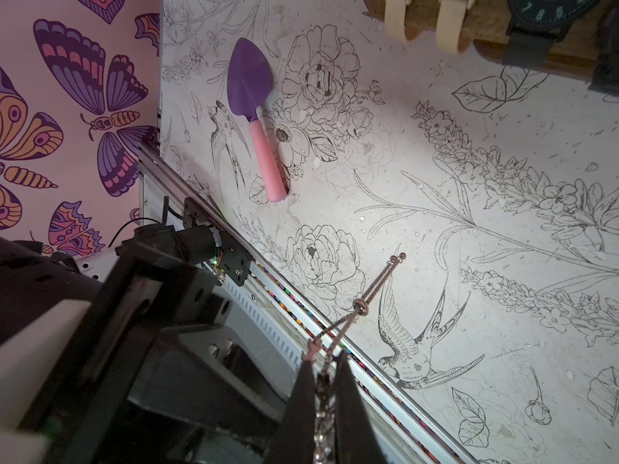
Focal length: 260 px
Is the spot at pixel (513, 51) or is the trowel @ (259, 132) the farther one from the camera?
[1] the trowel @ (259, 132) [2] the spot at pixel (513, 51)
[1]
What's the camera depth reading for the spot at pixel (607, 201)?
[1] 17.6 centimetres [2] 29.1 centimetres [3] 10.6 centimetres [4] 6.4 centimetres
[1]
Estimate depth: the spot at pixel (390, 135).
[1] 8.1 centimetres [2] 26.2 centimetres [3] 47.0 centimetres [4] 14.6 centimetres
[2]
